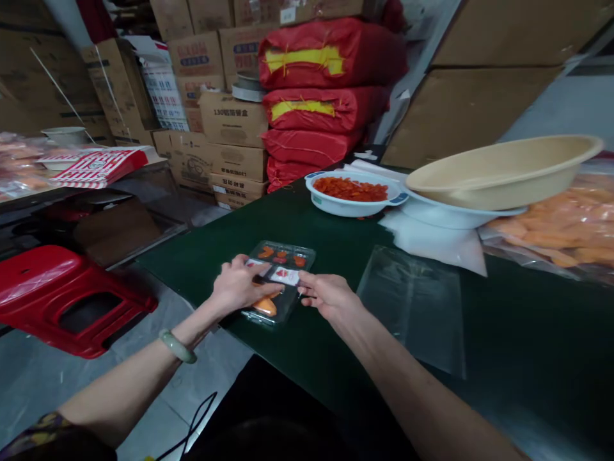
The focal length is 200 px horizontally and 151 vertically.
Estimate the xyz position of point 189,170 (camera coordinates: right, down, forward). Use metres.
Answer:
(-1.038, -0.718, 1.589)

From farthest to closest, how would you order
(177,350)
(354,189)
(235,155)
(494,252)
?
(235,155) > (354,189) > (494,252) > (177,350)

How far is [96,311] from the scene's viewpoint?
0.86 m

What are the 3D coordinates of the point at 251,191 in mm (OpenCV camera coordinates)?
(-415, -394, 1449)

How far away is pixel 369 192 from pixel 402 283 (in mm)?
373

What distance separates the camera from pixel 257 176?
137.1 cm

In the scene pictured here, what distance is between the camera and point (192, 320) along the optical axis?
226mm

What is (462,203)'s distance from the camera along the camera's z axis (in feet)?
1.80

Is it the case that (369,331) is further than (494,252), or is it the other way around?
(494,252)

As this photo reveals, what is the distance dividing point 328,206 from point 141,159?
3.022 ft

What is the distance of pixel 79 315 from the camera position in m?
0.79

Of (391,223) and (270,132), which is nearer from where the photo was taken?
(391,223)

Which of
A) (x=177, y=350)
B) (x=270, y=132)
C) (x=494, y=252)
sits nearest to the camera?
(x=177, y=350)

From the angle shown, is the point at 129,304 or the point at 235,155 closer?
the point at 129,304

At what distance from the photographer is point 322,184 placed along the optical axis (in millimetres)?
671

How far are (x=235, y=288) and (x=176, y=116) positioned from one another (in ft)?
6.99

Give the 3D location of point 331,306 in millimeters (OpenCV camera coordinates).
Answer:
(29, 129, 268)

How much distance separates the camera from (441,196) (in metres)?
0.56

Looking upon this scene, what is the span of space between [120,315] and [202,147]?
4.966 ft

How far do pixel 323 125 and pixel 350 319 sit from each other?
1121 mm

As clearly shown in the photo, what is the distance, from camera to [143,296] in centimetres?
83.9

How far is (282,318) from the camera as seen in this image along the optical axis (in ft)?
1.04

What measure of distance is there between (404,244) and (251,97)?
47.01 inches
